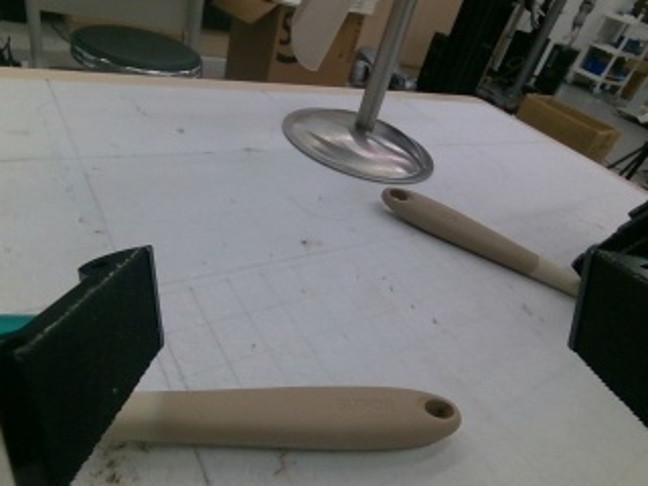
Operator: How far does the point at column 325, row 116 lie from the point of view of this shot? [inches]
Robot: 17.1 inches, roughly.
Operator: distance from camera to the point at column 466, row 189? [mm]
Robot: 404 millimetres, roughly.
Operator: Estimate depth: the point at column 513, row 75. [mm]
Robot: It's roughly 3380 millimetres from the lens.
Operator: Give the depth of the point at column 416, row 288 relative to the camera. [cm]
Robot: That's 26.6 centimetres.
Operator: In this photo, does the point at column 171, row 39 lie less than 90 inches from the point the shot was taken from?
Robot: yes
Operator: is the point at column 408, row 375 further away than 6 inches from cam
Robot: yes
